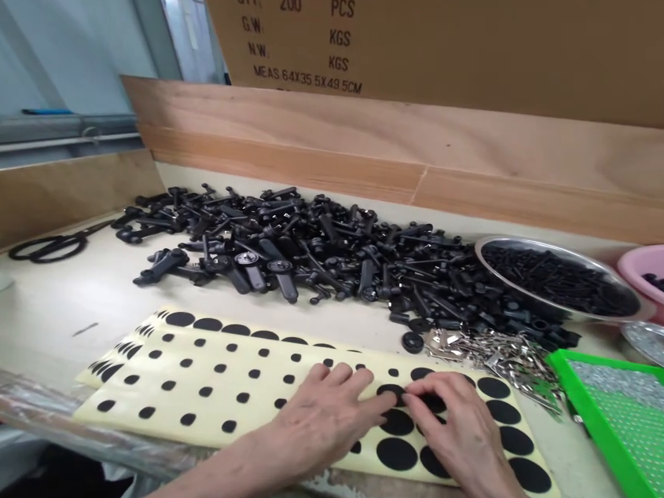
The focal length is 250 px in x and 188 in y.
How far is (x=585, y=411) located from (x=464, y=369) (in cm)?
13.1

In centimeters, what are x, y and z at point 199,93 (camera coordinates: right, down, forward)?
(-27.2, -42.4, 51.8)

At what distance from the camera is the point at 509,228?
1.788 feet

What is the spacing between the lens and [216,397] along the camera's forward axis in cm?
26.5

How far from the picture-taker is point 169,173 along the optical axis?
699 millimetres

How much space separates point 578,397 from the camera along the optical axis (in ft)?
0.96

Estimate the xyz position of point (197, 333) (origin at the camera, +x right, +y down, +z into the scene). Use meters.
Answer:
(-0.182, 0.153, 0.330)

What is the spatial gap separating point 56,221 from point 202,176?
330mm

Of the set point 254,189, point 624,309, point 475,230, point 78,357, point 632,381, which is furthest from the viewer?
point 254,189

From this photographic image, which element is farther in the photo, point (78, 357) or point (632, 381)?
point (632, 381)

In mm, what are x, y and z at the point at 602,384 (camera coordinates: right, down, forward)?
(364, 242, 321)

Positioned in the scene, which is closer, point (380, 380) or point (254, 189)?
point (380, 380)

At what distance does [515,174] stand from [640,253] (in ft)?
1.14

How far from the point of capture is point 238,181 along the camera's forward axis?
660 mm

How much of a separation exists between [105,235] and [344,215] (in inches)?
20.62

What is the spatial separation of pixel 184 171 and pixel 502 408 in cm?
89.9

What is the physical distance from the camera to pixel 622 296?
437mm

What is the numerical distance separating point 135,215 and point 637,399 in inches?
38.81

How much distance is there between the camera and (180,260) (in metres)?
0.44

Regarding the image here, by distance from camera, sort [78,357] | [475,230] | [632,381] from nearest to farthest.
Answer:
[78,357]
[632,381]
[475,230]

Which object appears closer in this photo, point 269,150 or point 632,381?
point 632,381

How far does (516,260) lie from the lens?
1.786 feet

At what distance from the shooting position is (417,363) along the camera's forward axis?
1.084 ft
